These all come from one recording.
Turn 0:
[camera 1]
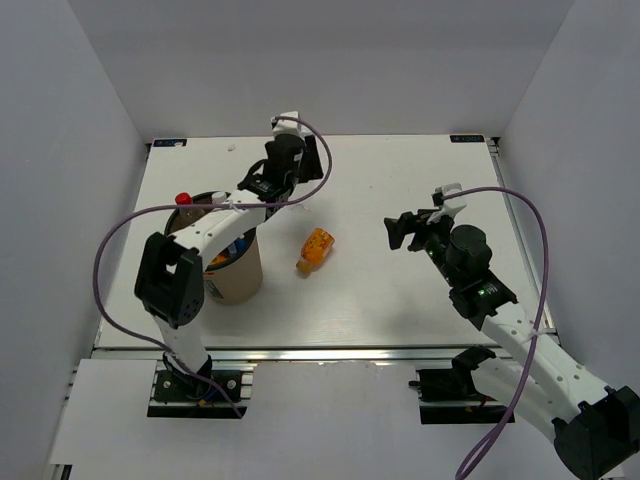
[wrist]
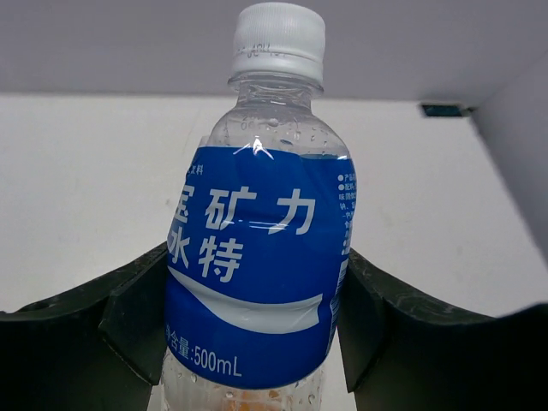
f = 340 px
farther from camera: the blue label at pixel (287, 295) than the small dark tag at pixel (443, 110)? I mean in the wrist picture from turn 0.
no
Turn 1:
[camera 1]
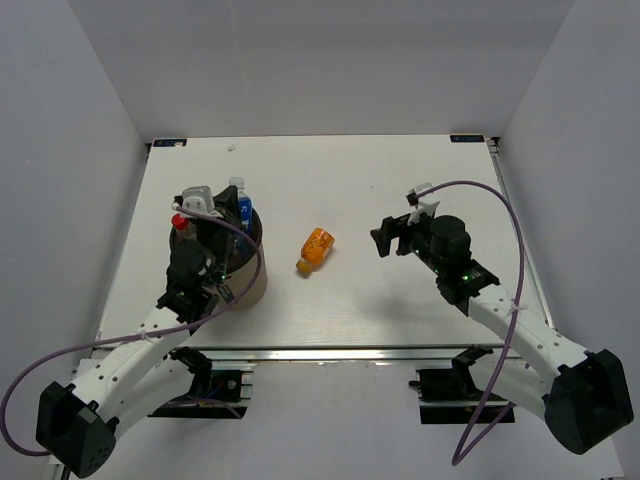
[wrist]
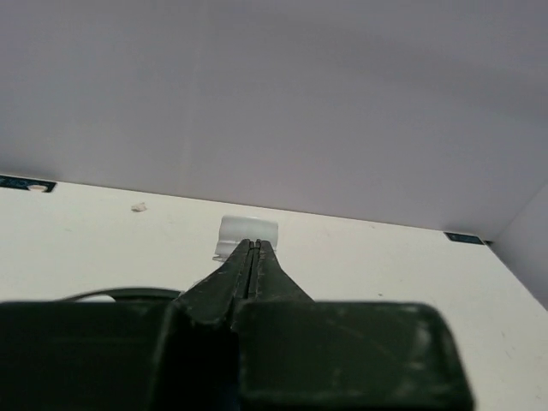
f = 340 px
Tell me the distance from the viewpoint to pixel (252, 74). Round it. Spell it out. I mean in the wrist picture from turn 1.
fifty-six centimetres
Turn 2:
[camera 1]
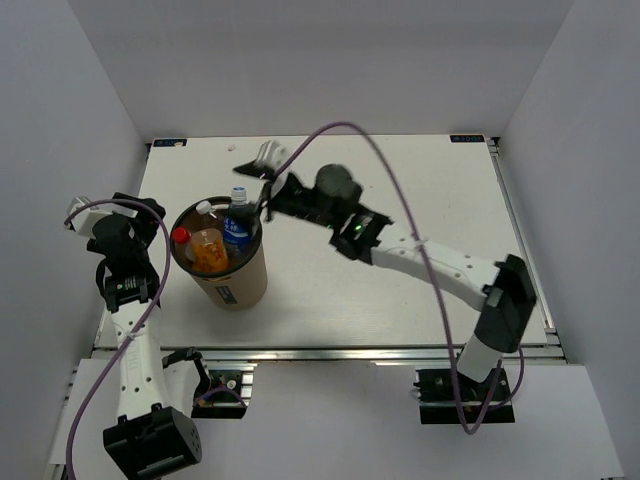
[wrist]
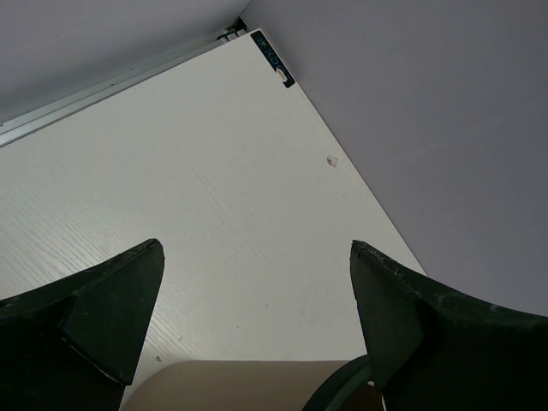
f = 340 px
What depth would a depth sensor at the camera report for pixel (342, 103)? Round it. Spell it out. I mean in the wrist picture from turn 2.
sixty-one centimetres
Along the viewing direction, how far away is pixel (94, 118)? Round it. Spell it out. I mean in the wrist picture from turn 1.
fifty-seven centimetres
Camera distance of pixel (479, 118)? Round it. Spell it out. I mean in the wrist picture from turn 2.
fifty-one centimetres
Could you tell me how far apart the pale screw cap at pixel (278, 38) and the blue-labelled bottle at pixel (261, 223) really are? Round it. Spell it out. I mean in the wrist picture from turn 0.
six centimetres
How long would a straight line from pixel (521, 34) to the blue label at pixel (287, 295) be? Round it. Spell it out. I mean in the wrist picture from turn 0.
sixty-six centimetres
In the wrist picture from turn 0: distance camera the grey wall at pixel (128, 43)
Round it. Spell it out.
forty centimetres
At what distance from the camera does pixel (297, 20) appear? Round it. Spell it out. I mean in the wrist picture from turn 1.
fifty-two centimetres
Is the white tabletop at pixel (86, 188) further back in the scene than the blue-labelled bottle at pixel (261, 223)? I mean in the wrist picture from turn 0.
yes
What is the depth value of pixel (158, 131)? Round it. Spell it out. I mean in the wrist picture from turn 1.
sixty centimetres
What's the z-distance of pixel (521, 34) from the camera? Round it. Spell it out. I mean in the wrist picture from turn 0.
fifty-three centimetres
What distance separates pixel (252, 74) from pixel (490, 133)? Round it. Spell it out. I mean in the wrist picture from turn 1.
fifty centimetres
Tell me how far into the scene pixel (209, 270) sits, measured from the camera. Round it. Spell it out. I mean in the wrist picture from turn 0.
nine centimetres
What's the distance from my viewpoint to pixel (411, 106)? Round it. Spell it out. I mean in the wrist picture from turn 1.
sixty-three centimetres
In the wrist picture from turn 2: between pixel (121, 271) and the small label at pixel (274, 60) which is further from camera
the small label at pixel (274, 60)
